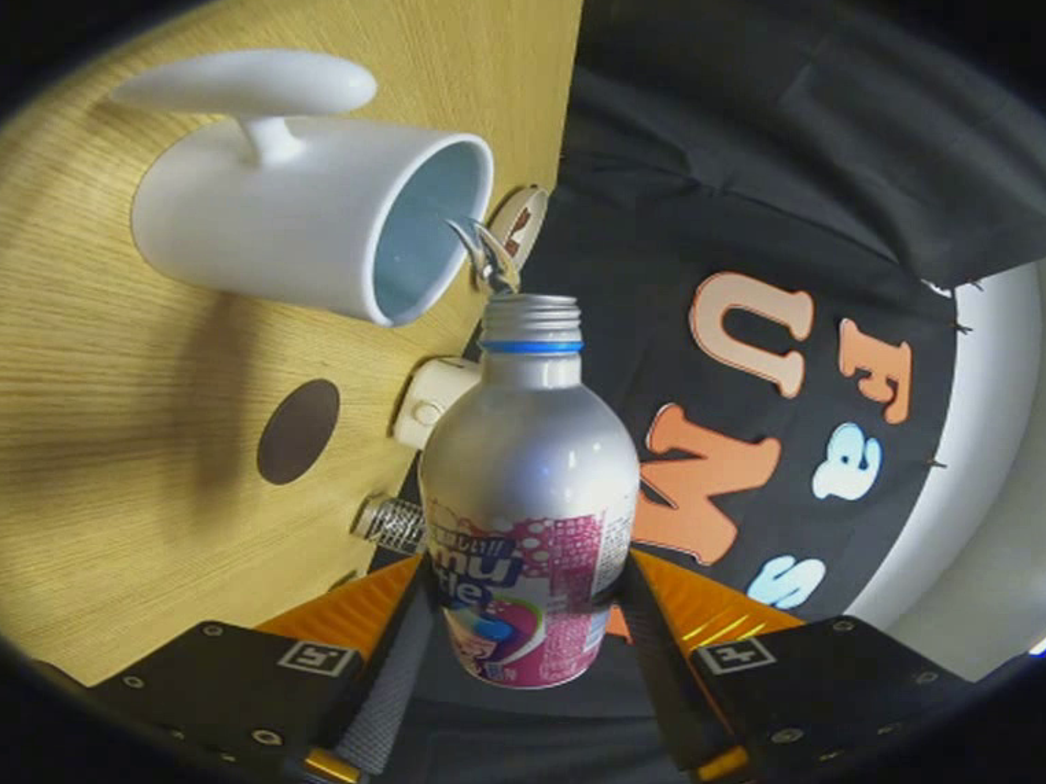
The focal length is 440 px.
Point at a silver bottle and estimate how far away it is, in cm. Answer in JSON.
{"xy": [531, 456], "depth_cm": 10.7}
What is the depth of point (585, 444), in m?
0.111
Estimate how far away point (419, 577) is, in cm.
12.5
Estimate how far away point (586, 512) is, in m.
0.108
